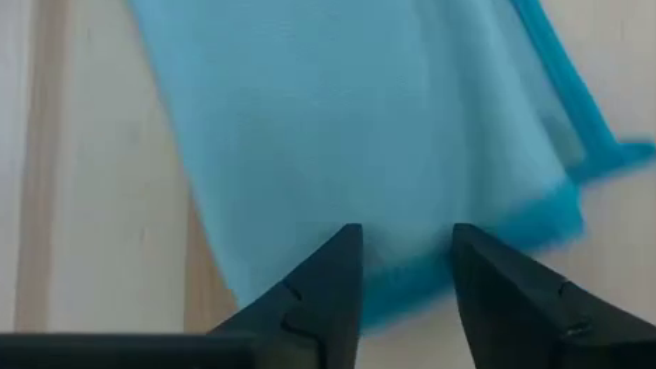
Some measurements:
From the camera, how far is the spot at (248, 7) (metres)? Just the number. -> 0.12
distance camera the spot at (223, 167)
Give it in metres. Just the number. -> 0.12
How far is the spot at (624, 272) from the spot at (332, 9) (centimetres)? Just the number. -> 11
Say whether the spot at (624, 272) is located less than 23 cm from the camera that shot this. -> Yep
